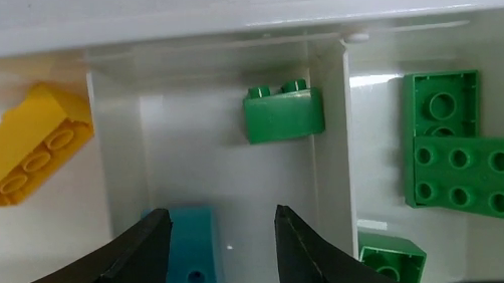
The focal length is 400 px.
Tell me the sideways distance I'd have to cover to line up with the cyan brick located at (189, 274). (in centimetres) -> Just about 1.4cm left.
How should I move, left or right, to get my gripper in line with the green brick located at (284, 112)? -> Easy: right.
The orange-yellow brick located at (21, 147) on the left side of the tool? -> Yes
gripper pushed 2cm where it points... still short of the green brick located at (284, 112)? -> Yes
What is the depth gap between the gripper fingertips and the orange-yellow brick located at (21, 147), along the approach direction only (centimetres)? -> 3.4cm in the pointing direction.
